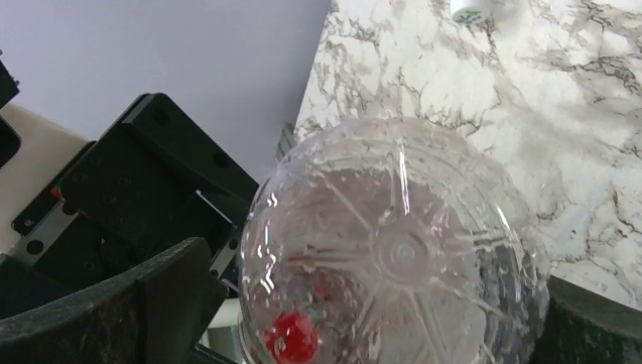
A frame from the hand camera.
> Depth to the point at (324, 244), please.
around 0.080 m
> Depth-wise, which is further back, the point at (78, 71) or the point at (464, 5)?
the point at (78, 71)
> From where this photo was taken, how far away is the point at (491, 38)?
around 0.354 m
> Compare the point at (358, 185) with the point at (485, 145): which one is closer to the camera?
the point at (358, 185)
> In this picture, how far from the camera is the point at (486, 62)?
around 0.357 m
